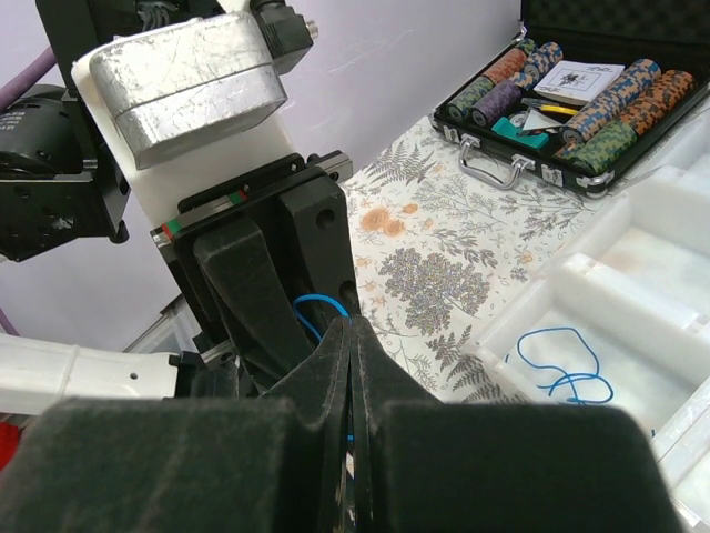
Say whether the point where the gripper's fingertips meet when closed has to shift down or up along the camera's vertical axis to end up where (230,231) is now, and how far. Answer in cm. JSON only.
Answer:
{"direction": "up", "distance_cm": 3.2}

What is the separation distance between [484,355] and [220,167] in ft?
0.95

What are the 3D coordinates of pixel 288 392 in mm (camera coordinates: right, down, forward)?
(-13, 23, 83)

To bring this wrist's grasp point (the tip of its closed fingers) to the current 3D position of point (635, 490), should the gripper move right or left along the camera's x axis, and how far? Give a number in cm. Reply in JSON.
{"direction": "right", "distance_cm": 2.1}

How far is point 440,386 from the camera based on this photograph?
45.3 centimetres

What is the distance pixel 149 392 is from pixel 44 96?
10.06 inches

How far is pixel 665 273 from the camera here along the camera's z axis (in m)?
0.42

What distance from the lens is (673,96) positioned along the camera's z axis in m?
0.49

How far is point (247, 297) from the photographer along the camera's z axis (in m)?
0.15

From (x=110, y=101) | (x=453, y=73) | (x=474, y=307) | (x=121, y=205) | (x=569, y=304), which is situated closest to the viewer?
(x=110, y=101)

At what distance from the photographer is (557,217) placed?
512 mm

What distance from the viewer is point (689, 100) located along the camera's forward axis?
1.610 feet

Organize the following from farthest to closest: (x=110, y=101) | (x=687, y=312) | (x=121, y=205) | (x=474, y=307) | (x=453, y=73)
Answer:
(x=453, y=73) → (x=474, y=307) → (x=687, y=312) → (x=121, y=205) → (x=110, y=101)

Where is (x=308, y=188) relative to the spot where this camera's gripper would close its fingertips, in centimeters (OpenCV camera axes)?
(-1.5, -4.9, 0.7)

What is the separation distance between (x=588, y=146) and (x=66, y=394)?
57.6 centimetres

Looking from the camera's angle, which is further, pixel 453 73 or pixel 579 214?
pixel 453 73

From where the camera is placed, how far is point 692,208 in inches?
15.16

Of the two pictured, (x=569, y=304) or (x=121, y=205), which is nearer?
(x=121, y=205)

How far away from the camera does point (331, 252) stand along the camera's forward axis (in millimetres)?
164

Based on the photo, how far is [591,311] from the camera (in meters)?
0.40

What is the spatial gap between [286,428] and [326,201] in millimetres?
123

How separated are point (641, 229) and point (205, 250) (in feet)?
1.54

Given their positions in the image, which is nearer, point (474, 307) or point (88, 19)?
point (88, 19)

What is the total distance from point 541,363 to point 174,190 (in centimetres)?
38.4

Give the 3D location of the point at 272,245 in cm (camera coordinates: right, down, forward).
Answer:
(-3.1, -1.0, 16.5)

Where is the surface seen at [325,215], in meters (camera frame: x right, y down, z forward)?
(-0.011, -0.020, 0.159)

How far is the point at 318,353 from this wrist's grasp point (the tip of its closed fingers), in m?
0.04
